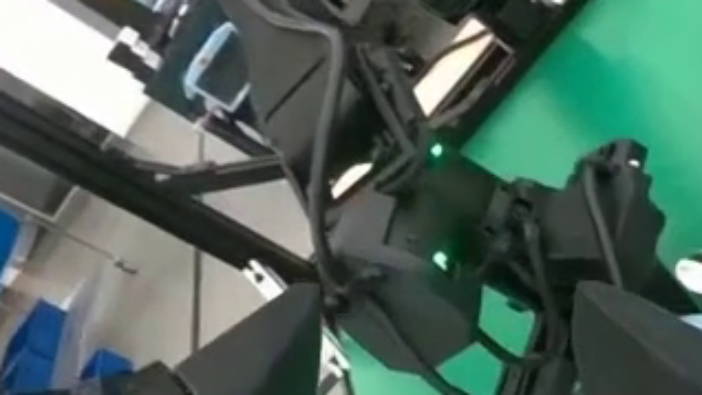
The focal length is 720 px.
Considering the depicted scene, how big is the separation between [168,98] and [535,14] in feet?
7.329

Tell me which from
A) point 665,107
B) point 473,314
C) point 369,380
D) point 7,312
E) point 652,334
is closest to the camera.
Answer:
point 652,334

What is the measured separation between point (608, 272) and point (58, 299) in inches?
194.23

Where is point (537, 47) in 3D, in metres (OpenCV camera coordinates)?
(0.185, -0.148, 0.697)

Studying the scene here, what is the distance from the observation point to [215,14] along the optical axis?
8.560 feet

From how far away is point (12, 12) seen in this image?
4720mm

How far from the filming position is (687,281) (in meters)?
0.432

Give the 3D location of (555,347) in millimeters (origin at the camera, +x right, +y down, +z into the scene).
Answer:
(108, 79, 375)

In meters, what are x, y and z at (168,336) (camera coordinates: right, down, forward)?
(-0.927, 0.713, 3.706)

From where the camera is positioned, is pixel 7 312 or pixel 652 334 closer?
pixel 652 334

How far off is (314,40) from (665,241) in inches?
10.71

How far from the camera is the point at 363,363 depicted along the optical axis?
0.685 metres

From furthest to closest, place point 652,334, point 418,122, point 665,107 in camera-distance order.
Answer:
point 665,107
point 418,122
point 652,334

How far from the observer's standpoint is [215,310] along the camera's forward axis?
136.76 inches

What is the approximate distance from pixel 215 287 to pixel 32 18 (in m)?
2.433

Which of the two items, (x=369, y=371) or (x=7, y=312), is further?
(x=7, y=312)

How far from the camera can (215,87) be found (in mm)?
2717

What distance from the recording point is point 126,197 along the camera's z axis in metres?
0.691

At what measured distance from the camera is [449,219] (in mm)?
348

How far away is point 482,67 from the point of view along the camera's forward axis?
2.457 feet

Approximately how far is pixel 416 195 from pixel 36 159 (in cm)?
44.8

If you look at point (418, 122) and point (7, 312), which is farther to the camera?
point (7, 312)

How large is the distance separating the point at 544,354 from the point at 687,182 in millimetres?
186
